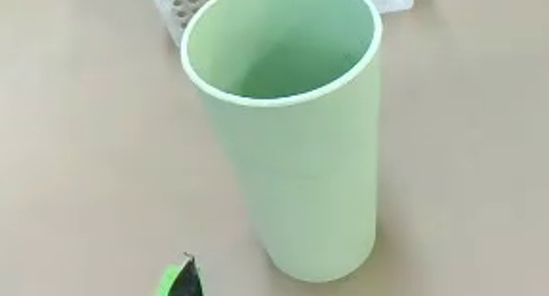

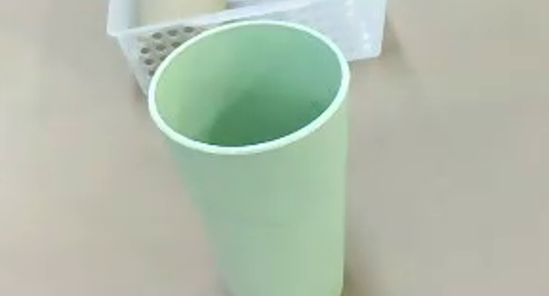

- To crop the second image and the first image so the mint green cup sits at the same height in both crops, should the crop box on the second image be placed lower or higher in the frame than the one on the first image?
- lower
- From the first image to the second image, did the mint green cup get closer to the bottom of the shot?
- yes
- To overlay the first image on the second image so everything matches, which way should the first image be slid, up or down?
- down
